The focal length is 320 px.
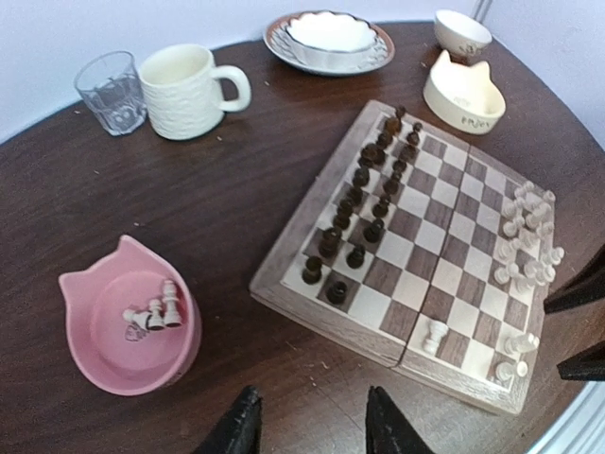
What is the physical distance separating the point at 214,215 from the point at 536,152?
1.605 ft

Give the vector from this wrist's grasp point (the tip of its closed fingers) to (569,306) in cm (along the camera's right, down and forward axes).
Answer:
(13.9, -1.5, 3.7)

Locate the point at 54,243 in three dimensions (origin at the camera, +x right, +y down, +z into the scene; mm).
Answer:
(-304, 9, 293)

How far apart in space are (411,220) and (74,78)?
0.557 metres

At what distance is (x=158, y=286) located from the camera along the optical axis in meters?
0.275

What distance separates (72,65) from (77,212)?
0.273m

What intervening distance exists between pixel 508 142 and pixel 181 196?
1.537 ft

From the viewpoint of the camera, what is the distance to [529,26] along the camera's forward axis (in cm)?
53.9

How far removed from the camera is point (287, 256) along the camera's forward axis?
28.3 cm

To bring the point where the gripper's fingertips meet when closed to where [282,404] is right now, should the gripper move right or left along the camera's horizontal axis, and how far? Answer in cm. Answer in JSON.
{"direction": "left", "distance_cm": 2.6}

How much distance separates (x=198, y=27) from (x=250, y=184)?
0.328 meters

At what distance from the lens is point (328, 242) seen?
0.262m

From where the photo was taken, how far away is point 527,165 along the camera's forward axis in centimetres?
40.0

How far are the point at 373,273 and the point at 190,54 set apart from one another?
0.337 metres

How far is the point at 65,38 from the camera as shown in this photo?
1.052 feet

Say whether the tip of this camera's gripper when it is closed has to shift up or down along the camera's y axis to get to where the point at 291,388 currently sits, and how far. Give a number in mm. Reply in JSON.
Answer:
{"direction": "down", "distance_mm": 79}

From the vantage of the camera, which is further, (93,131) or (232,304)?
(93,131)

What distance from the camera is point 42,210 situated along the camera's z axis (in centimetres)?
31.0

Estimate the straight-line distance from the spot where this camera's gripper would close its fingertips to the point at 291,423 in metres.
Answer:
0.184

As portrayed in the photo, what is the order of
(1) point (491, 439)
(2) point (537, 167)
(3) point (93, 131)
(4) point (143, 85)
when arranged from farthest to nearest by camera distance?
(2) point (537, 167) → (3) point (93, 131) → (4) point (143, 85) → (1) point (491, 439)

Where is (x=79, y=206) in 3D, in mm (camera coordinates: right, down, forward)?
(-281, -36, 316)

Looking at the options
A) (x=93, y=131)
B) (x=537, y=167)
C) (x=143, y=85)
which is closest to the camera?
(x=143, y=85)

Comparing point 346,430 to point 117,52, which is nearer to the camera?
point 346,430

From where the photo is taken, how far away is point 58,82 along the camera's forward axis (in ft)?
1.213

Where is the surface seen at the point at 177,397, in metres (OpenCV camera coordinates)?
(-0.119, 0.144, 0.242)

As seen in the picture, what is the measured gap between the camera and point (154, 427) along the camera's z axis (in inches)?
8.92
